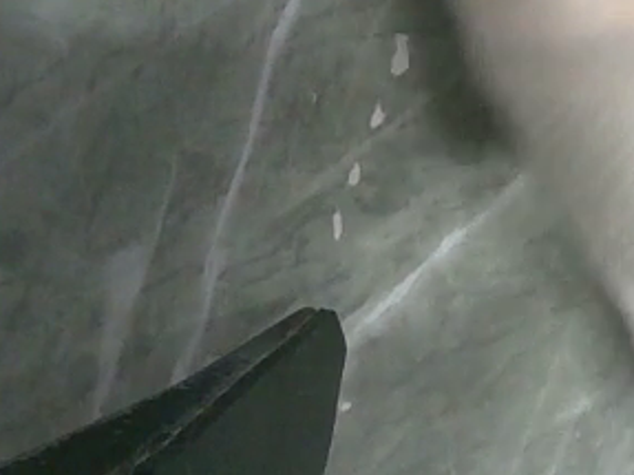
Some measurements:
The point at 210,109 sits 148 mm from the camera.
Depth comparison of the point at 604,427 and the point at 427,250: the farther is the point at 604,427.
Seen from the camera, the point at 120,286 lies at a depth of 149 mm.
Of the point at 317,23 and the point at 564,471, the one nearer the lens is the point at 317,23.
The scene depth at the point at 325,113 is 159 mm.
